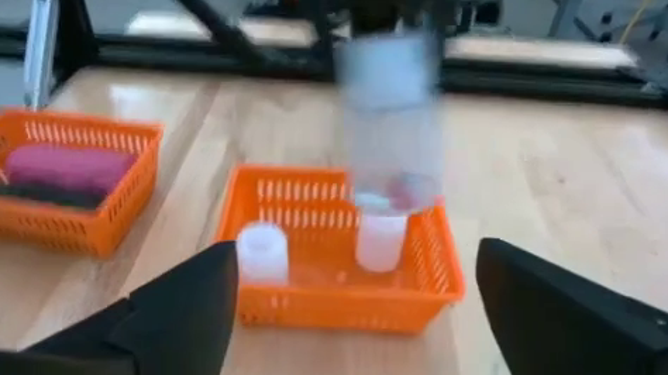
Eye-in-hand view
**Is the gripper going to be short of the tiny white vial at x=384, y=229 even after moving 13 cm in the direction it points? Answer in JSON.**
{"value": true}

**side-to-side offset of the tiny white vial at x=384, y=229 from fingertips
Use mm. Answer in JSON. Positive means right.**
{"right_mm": 38}

